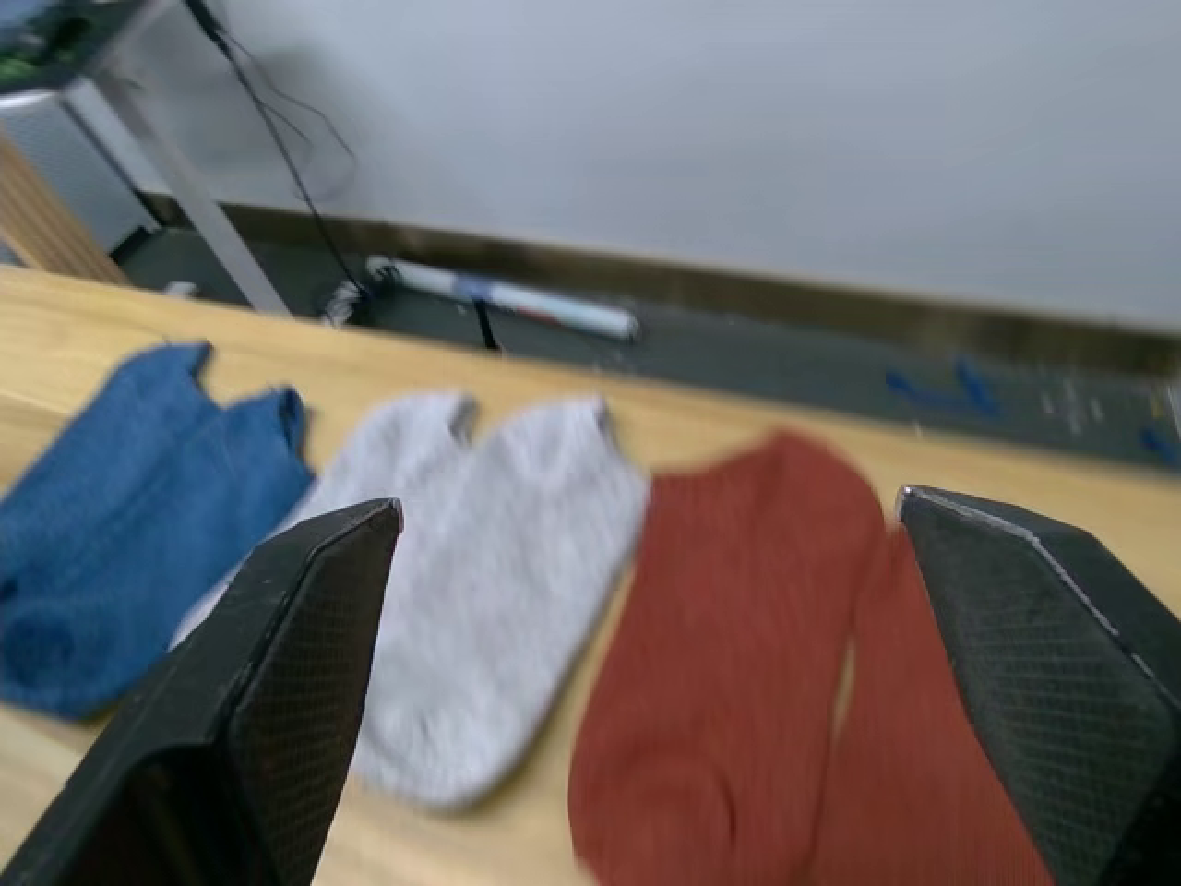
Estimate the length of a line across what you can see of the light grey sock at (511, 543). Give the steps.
Real size ≈ 17.6 cm
Edges: (392, 791), (582, 399)
Size in pixels = sqrt((582 - 392)^2 + (791 - 399)^2) = 436 px
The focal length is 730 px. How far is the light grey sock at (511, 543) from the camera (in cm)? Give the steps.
Distance = focal length * real size / size in pixels = 730 * 17.6 / 436 = 29.5 cm
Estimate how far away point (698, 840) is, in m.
0.219
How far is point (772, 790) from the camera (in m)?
0.226
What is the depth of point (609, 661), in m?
0.263
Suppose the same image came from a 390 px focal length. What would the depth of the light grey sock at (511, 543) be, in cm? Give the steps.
Distance = focal length * real size / size in pixels = 390 * 17.6 / 436 = 15.7 cm
